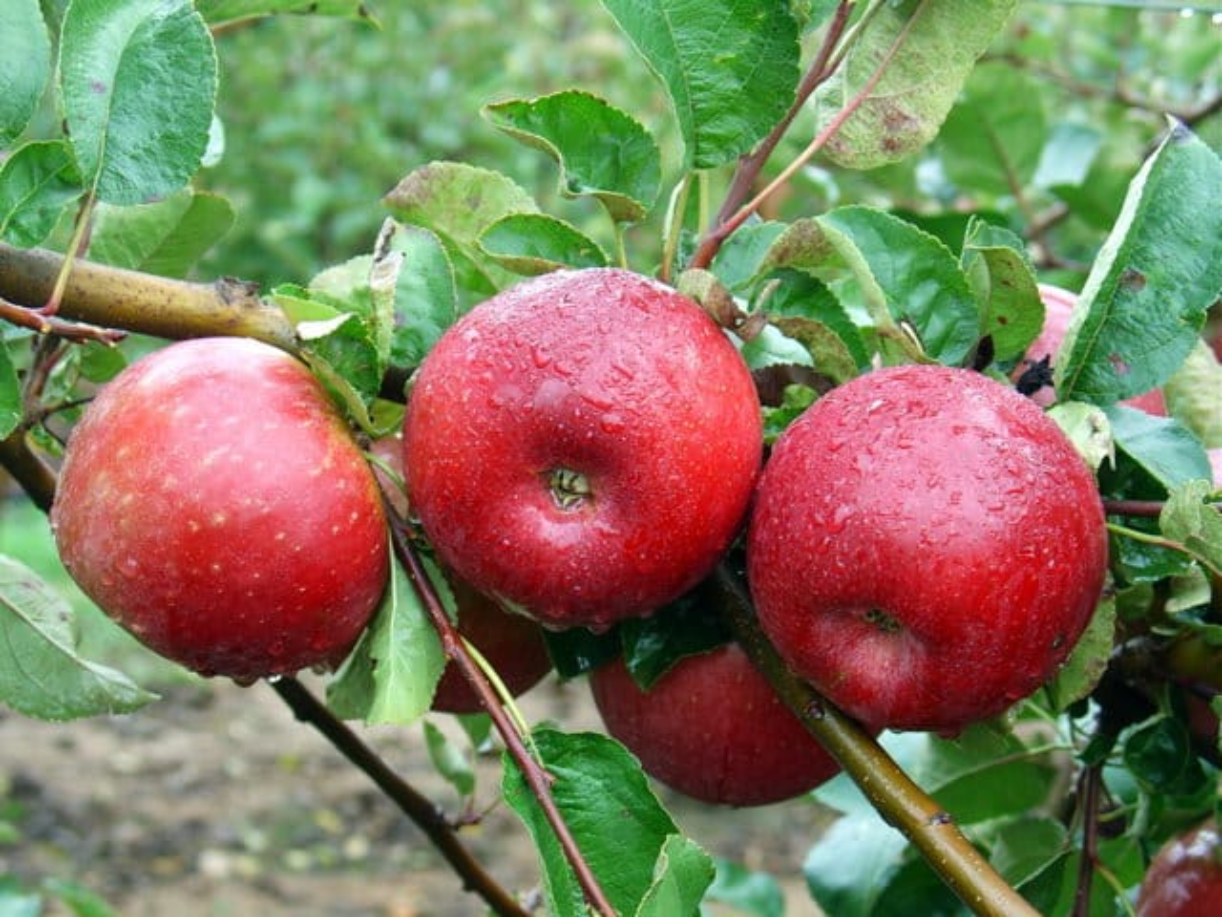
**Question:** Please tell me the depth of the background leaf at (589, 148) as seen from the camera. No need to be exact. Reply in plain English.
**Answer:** The distance from the camera to the background leaf at (589, 148) is 53 centimeters.

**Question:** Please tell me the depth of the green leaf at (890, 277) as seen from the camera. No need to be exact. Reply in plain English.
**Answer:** The distance from the camera to the green leaf at (890, 277) is 53 centimeters.

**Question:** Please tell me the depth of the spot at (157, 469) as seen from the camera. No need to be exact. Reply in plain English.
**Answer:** The distance from the camera to the spot at (157, 469) is 49 centimeters.

